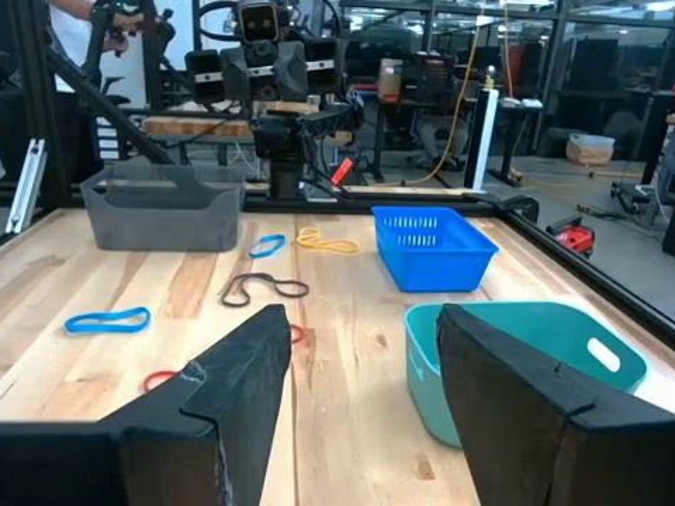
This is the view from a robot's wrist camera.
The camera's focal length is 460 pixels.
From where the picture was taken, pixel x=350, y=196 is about 78.5 cm away.
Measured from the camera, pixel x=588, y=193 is 427.0 cm away.
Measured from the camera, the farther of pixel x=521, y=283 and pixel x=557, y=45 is pixel x=557, y=45.
